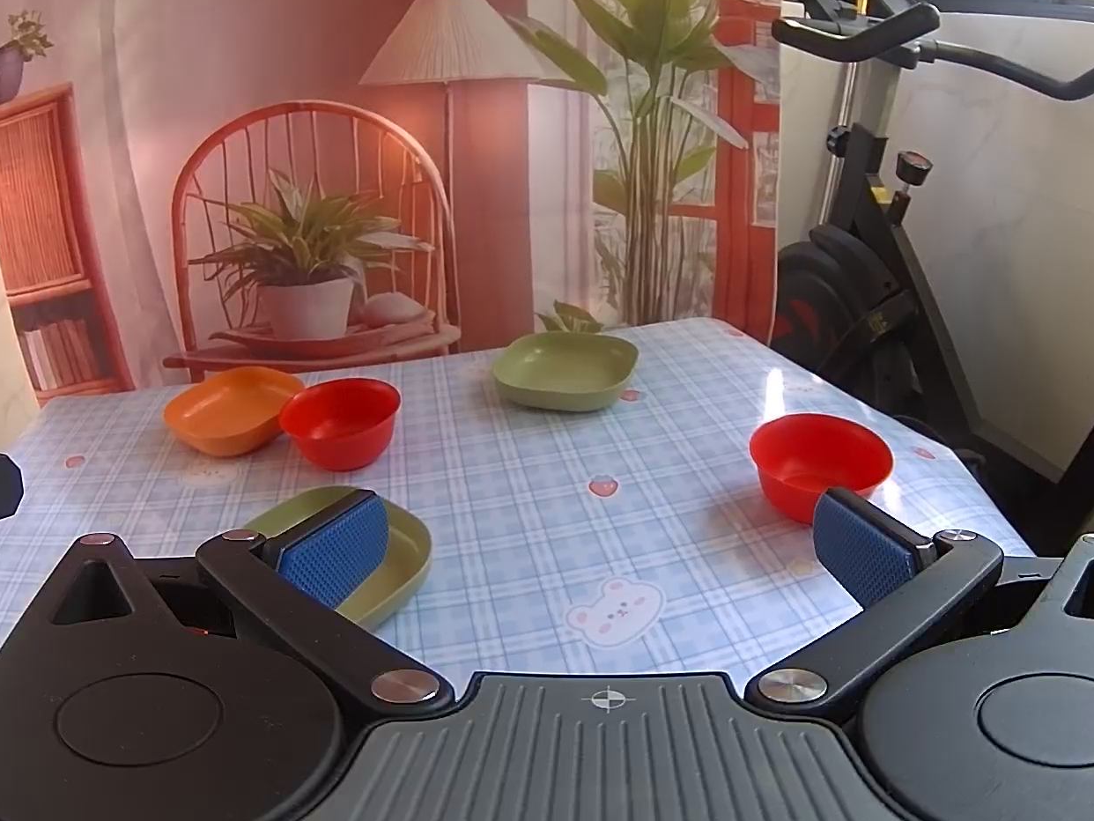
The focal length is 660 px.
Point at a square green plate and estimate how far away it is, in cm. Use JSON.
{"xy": [550, 369], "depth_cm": 74.4}
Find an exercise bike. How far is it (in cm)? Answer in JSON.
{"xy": [858, 314], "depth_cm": 100.5}
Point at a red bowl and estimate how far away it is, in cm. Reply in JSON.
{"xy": [804, 456], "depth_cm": 54.0}
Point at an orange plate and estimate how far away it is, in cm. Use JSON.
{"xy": [226, 413], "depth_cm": 63.5}
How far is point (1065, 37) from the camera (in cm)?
79.3
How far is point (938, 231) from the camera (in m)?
1.166
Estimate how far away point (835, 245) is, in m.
1.041
